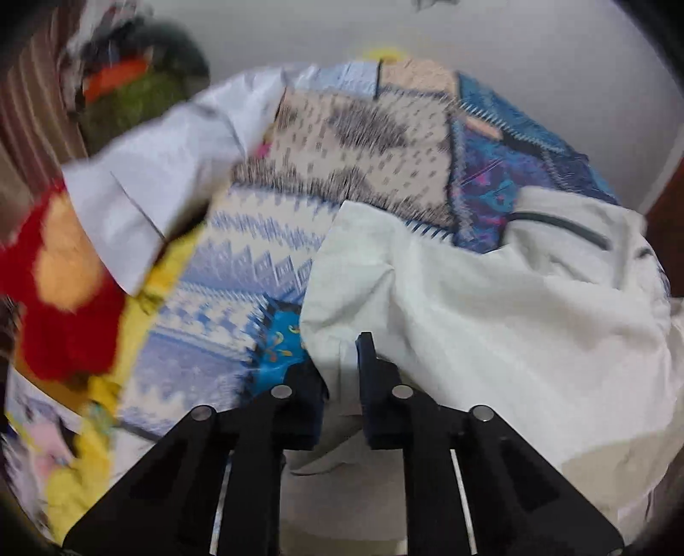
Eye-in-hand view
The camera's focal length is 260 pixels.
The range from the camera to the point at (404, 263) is 0.153 m.
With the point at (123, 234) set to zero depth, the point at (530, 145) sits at 0.133 m.
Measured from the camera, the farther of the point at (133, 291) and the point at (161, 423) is the point at (133, 291).
